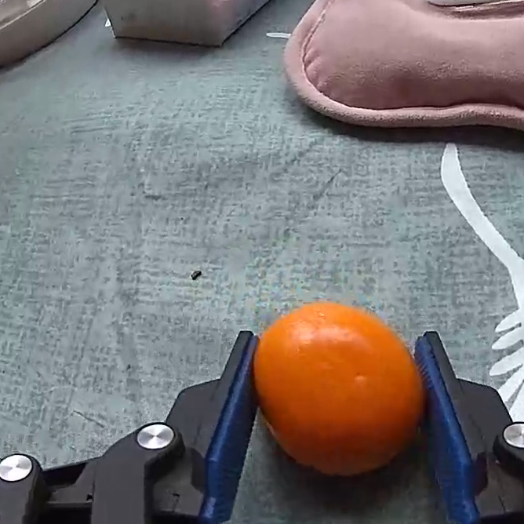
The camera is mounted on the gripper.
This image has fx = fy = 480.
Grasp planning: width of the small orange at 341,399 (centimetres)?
Around 4 centimeters
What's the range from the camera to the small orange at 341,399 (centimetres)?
Around 9 centimeters
